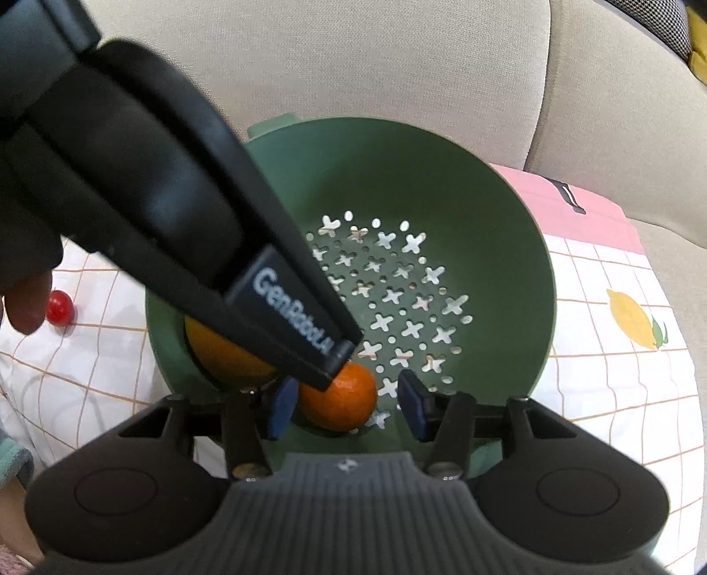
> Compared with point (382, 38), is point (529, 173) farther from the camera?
yes
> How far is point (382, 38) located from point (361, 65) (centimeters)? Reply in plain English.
From point (382, 38) to point (361, 65) it is 3.2 centimeters.
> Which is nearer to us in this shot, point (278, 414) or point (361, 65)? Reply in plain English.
Of point (278, 414) and point (361, 65), the one in front from the camera's view is point (278, 414).
